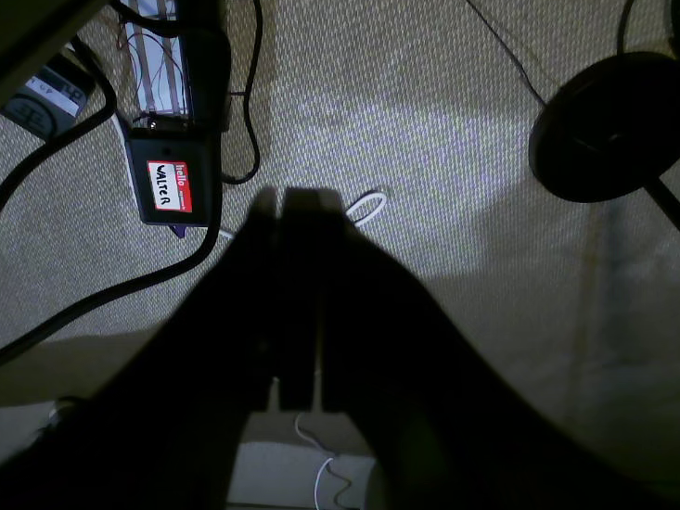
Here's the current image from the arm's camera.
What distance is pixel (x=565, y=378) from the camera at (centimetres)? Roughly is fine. Measured from the camera, pixel (x=565, y=378) is 114 centimetres away.
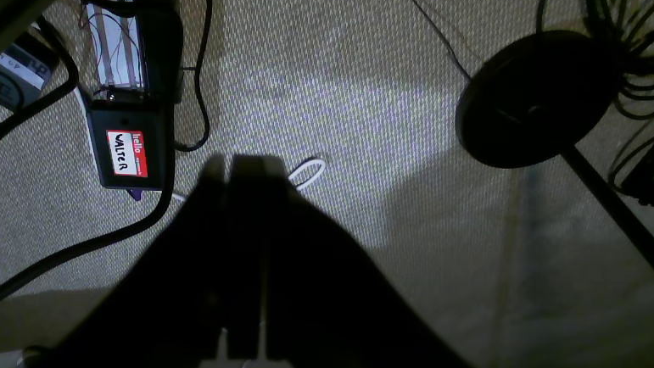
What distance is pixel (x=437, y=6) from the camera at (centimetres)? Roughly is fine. Measured from the camera, pixel (x=437, y=6) is 67 centimetres away.
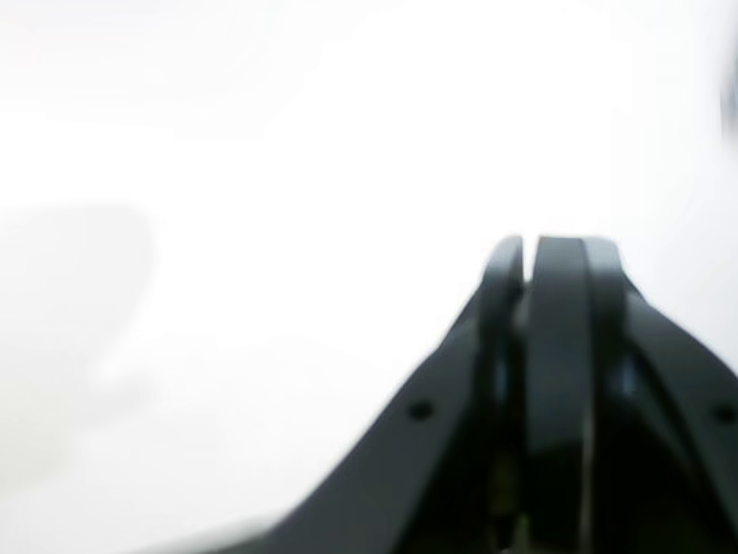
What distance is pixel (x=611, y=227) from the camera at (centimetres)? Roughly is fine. Measured from the camera, pixel (x=611, y=227) is 43 centimetres away.
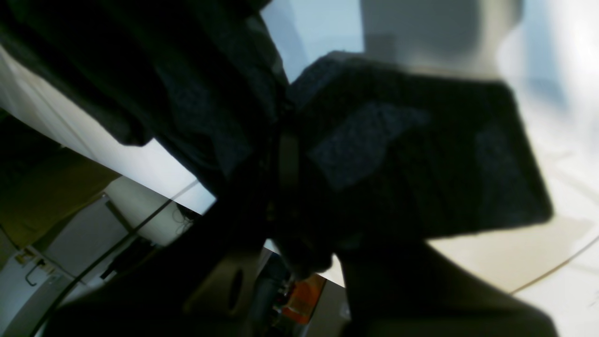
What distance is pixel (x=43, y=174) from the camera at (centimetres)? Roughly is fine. Measured from the camera, pixel (x=43, y=174) is 86 centimetres away.
